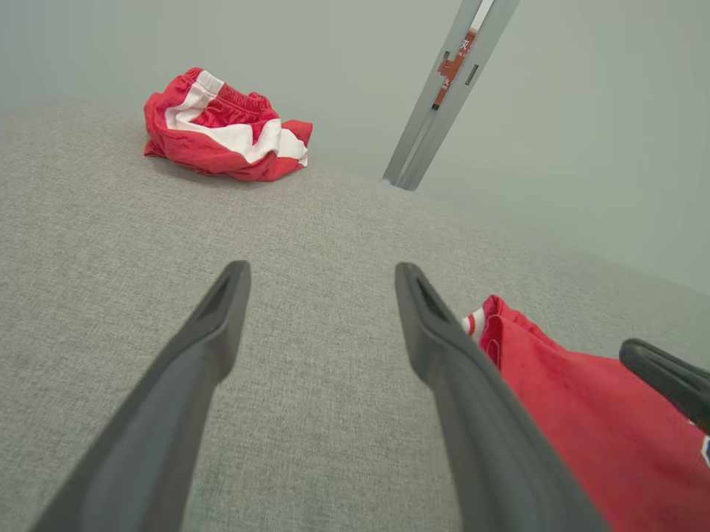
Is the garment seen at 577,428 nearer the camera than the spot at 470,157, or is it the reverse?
garment seen at 577,428

